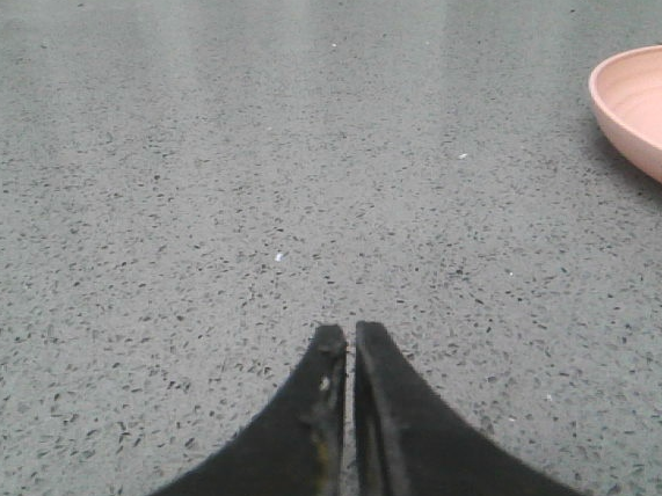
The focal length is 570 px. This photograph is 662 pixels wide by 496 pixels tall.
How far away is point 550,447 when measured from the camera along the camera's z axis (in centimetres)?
15.4

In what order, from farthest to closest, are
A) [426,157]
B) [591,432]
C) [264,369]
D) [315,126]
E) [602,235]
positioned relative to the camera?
[315,126] → [426,157] → [602,235] → [264,369] → [591,432]

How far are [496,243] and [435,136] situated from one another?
0.336 feet

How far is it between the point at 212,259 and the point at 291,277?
0.110ft

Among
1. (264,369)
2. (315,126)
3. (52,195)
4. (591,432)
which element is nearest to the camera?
(591,432)

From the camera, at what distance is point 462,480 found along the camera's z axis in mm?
61

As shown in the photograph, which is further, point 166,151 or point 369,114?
point 369,114

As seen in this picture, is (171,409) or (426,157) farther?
(426,157)

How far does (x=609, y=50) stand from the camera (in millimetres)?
425

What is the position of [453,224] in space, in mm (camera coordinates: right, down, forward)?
(52, -10, 240)

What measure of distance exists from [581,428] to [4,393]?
165mm

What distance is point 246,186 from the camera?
0.884 feet

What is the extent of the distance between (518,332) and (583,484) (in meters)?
0.054

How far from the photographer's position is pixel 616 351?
0.590 ft

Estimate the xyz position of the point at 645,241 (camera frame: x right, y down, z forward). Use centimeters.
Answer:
(12.5, -0.3, 22.6)

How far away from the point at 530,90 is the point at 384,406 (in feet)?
1.080

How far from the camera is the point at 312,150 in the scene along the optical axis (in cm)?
29.9

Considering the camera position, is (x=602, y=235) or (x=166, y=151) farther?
(x=166, y=151)

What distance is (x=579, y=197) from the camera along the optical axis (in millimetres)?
254

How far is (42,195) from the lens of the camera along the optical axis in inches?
10.49

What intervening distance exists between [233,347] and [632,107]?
0.264 m

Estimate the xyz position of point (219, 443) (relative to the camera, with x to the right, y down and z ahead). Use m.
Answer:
(-0.030, 0.053, 0.158)

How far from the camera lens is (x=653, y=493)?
143 mm
